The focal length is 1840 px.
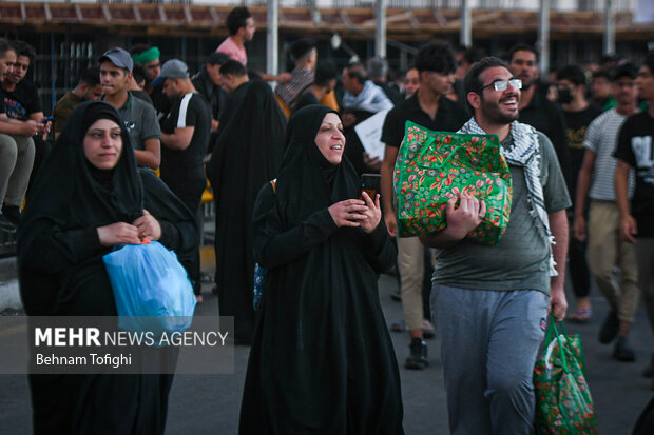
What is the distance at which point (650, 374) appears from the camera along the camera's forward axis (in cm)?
1249

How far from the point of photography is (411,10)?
5387 cm

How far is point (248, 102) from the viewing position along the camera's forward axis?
13.4 metres

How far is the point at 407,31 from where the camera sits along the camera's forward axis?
4971 cm

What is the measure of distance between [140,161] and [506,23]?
43784 mm

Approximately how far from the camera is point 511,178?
8016 millimetres

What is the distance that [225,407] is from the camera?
35.8 feet

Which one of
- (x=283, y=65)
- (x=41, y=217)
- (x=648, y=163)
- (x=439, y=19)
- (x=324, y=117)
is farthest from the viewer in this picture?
(x=439, y=19)

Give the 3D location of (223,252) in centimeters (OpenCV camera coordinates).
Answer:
(-79, 26, 1398)

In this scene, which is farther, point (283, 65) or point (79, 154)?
point (283, 65)

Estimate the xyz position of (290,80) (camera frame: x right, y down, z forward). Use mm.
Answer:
(-345, -1301, 17442)

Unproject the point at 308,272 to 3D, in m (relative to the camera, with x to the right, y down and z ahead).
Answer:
(-0.08, 0.25, 8.28)

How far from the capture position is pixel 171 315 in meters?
7.14

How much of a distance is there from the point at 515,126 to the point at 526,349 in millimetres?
1147

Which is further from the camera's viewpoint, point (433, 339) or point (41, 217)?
point (433, 339)

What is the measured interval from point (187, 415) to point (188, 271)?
6.94 ft

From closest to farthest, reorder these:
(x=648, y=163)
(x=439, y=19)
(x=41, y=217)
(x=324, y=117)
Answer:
1. (x=41, y=217)
2. (x=324, y=117)
3. (x=648, y=163)
4. (x=439, y=19)

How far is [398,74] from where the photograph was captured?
111 ft

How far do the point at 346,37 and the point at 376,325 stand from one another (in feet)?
134

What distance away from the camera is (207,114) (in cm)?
1480

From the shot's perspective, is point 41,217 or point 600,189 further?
point 600,189

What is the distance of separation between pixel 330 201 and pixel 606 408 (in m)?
3.37

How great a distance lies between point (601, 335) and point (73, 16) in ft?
72.2
